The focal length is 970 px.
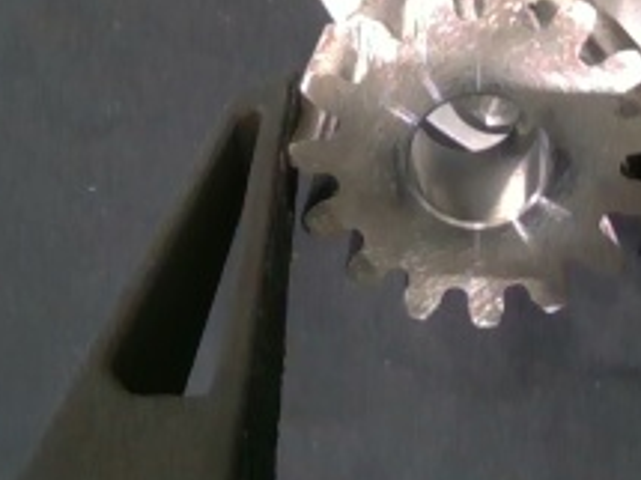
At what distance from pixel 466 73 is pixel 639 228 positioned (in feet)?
0.093

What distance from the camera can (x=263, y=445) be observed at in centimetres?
8.5

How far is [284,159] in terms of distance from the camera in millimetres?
106

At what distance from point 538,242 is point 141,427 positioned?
5.2cm

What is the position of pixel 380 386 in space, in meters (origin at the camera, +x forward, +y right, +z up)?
(0.185, 0.012, -0.027)

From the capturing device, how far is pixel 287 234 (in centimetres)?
10.4

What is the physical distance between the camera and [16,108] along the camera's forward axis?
0.571 feet

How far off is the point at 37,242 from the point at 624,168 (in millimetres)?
115

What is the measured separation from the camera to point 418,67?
103 millimetres

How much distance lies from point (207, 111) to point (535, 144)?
0.078 m

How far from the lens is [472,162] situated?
0.110 metres

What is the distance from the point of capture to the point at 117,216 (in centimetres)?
17.9

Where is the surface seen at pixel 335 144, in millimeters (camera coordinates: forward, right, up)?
(107, 2, 11)

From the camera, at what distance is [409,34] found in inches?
4.02

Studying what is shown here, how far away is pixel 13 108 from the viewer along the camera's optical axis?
0.174 m

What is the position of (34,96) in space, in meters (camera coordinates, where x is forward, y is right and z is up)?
(0.173, -0.050, 0.026)
